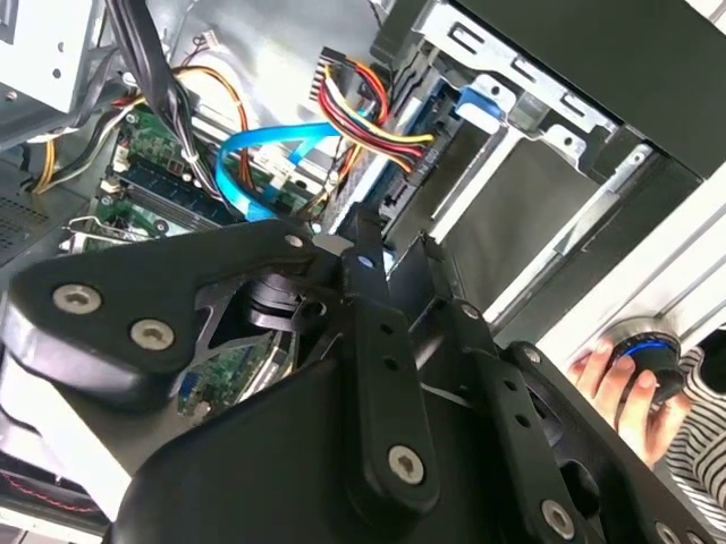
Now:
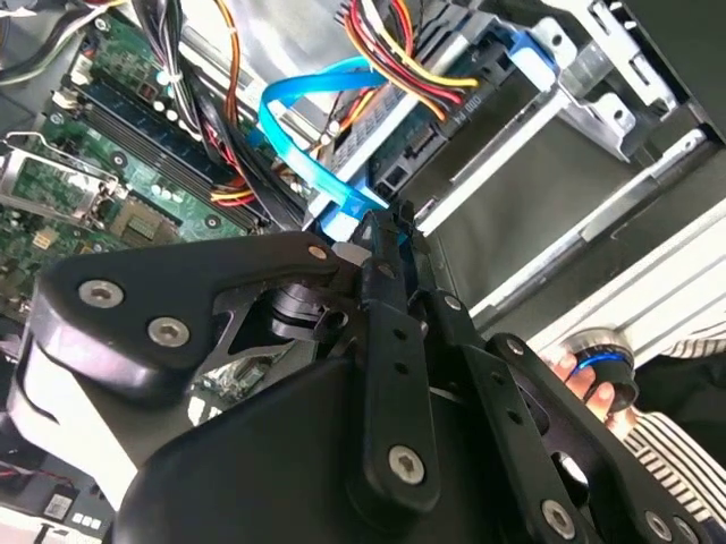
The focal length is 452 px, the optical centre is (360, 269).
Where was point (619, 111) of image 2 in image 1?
[569, 138]
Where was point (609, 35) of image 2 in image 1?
[535, 83]
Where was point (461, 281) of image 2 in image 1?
[473, 296]
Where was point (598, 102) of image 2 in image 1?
[547, 133]
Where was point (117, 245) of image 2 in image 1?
hidden
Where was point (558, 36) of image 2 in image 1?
[496, 87]
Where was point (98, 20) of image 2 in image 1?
[128, 116]
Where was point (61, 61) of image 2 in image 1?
[104, 153]
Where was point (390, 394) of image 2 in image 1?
on the gripper
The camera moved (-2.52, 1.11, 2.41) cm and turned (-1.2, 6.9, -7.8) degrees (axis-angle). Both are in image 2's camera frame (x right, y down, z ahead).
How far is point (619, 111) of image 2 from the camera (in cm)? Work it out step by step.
Same point in image 1: (569, 138)
Lens distortion: small
Corrected for the turn = (569, 138) rotated by (1.2, -6.9, 7.8) degrees = (523, 159)
Disparity in x = 523 - 619 = -96 px
Pixels from centre = 523 - 360 = 163 px
Depth = (focal length * move right - pixels from centre * move ahead) / disparity = (452 * (-2.52) - 163 * 2.41) / (-96) = (-1139.04 - 392.83) / (-96) = -1531.87 / (-96) = 16.0 cm
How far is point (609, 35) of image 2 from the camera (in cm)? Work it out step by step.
Same point in image 1: (535, 83)
Lens distortion: small
Corrected for the turn = (535, 83) rotated by (1.2, -6.9, 7.8) degrees = (499, 101)
Disparity in x = 499 - 609 = -110 px
Pixels from centre = 499 - 360 = 139 px
Depth = (focal length * move right - pixels from centre * move ahead) / disparity = (452 * (-2.52) - 139 * 2.41) / (-110) = (-1139.04 - 334.99) / (-110) = -1474.03 / (-110) = 13.4 cm
